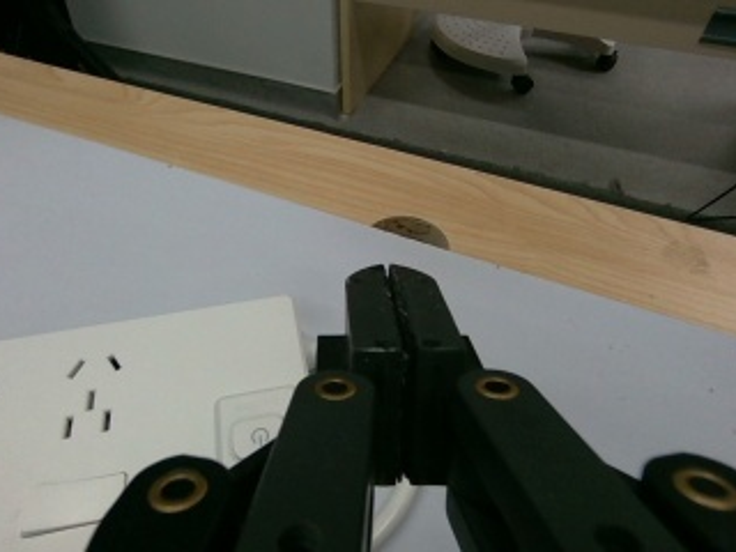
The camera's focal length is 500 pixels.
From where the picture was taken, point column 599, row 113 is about 1.52m away.
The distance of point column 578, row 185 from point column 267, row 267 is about 1.22m.
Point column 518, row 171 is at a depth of 1.33m.
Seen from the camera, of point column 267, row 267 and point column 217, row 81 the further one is point column 217, row 81.
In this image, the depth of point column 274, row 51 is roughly 1.32m.
